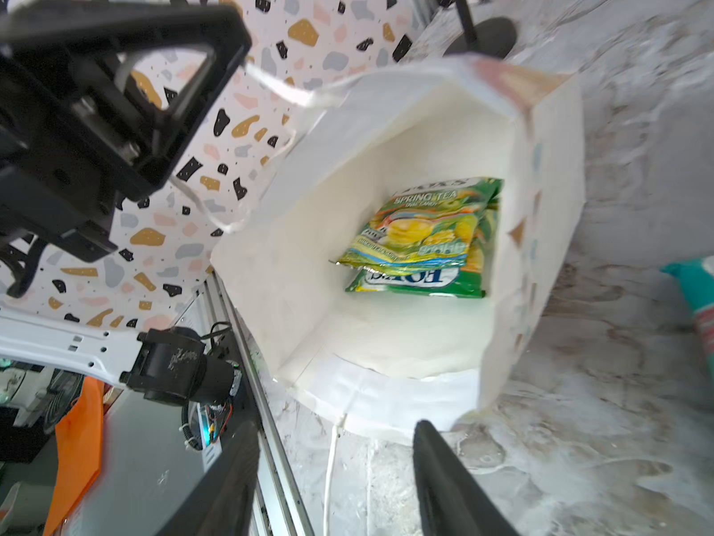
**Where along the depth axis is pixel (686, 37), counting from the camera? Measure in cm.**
The camera is 32.5 cm from pixel (686, 37).

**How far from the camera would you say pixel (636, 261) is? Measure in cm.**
Close to 26.1 cm.

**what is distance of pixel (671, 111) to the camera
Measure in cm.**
Somewhere near 30.1 cm.

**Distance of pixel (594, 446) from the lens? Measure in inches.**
8.8 in or so.

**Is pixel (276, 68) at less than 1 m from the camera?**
yes

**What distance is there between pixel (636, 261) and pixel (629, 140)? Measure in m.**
About 0.126 m apart.

